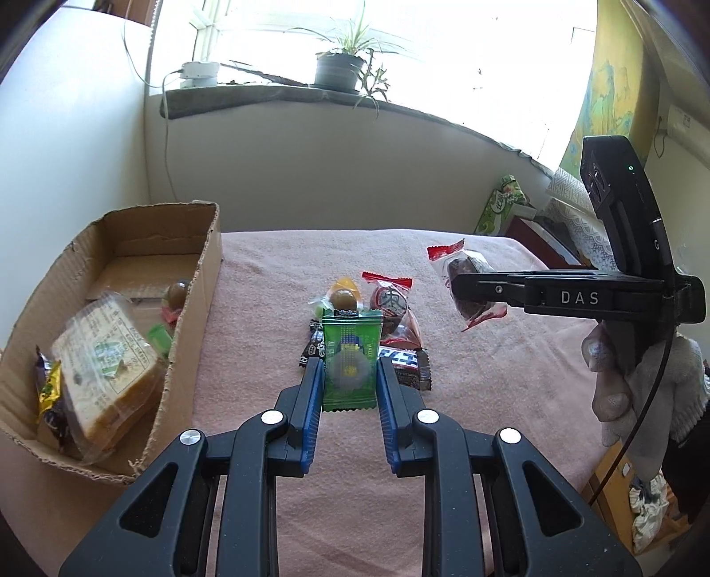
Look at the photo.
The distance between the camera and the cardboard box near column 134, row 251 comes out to twenty-five centimetres.
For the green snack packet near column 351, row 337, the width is two centimetres.
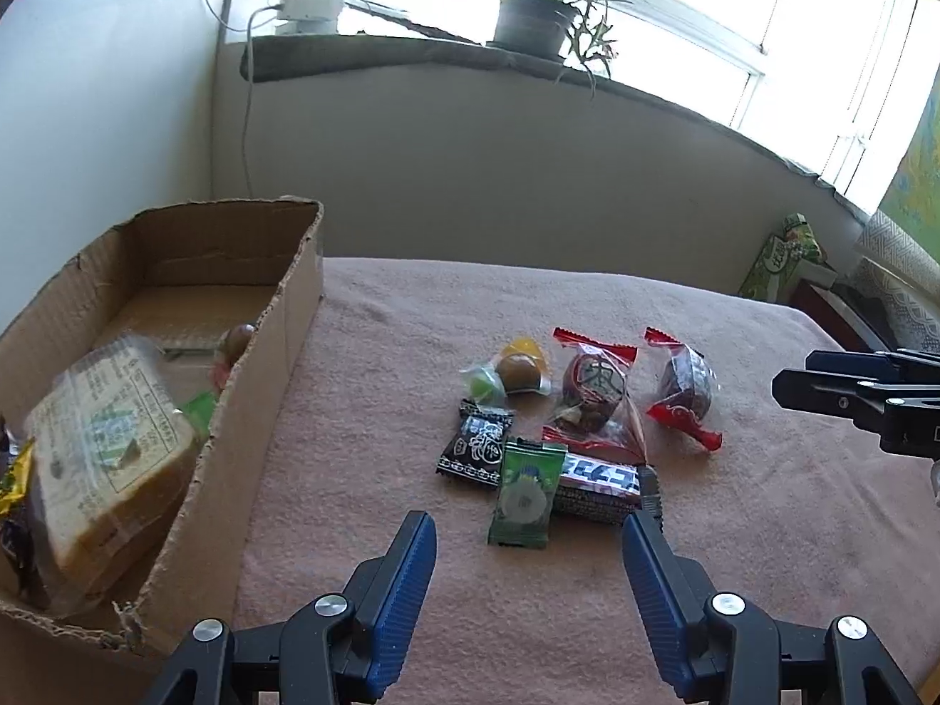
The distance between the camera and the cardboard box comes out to twenty-three centimetres.
